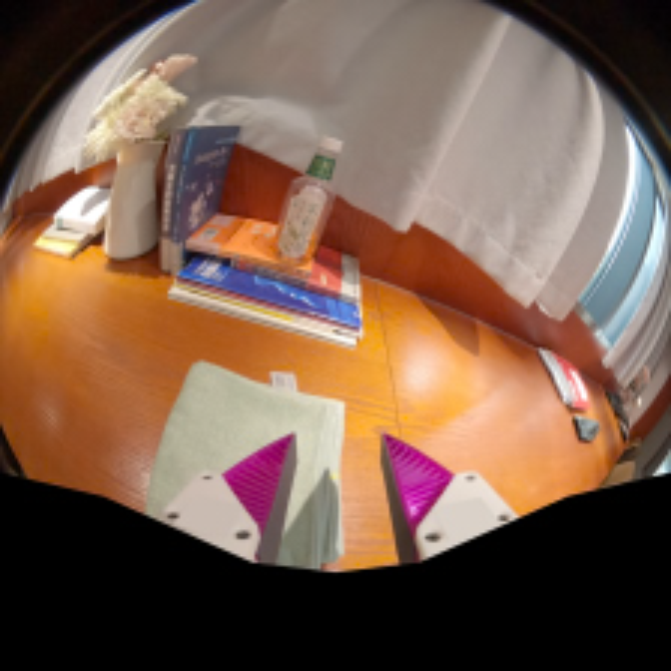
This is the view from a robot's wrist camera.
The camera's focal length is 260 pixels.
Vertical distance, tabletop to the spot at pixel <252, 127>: 0.241m
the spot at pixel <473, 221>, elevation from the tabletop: 0.224m
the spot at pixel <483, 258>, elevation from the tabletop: 0.177m
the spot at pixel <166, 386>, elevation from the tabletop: 0.000m
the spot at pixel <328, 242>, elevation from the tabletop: 0.047m
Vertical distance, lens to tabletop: 0.263m
